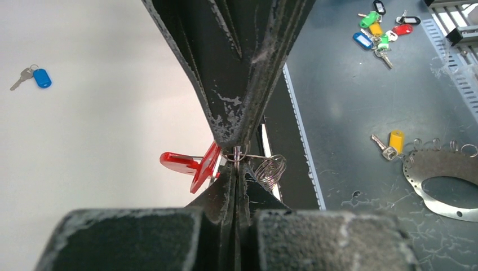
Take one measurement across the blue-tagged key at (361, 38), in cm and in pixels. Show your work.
Actual span ≈ 4.8 cm
Edges: (354, 33), (372, 47)
Span in the image = √((372 − 354)² + (47 − 33)²) = 23 px
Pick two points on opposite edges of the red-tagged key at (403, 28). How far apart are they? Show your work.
Actual span ≈ 4.5 cm
Edges: (393, 31), (412, 27)
Span in the image = √((412 − 393)² + (31 − 27)²) = 19 px
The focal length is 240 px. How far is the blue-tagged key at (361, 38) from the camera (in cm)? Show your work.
Distance = focal length × actual span ÷ span in the image = 240 × 4.8 ÷ 23 = 50.1 cm
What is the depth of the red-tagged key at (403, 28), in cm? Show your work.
Distance = focal length × actual span ÷ span in the image = 240 × 4.5 ÷ 19 = 56.8 cm
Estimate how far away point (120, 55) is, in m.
0.491
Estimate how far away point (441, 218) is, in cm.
38.5
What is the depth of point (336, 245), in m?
0.031
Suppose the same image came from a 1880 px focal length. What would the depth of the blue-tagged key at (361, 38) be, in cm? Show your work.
Distance = focal length × actual span ÷ span in the image = 1880 × 4.8 ÷ 23 = 392.3 cm
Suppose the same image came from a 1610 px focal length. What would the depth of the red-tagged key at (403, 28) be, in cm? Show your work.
Distance = focal length × actual span ÷ span in the image = 1610 × 4.5 ÷ 19 = 381.3 cm
